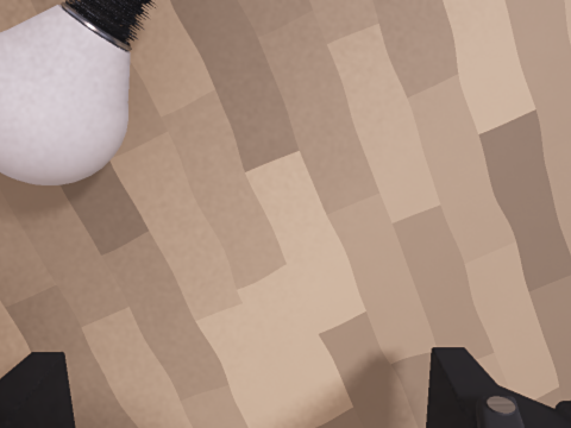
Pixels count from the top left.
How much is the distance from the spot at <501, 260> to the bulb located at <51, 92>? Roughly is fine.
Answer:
About 105 millimeters apart.
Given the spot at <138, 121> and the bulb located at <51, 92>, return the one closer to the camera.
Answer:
I'd say the bulb located at <51, 92>.
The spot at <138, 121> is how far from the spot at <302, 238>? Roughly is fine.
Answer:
That's roughly 45 millimeters.
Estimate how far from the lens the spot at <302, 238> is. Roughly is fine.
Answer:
That's 121 millimeters.
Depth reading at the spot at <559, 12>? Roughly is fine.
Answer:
It's 111 millimeters away.
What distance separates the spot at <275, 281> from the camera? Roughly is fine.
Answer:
123 millimeters from the camera.
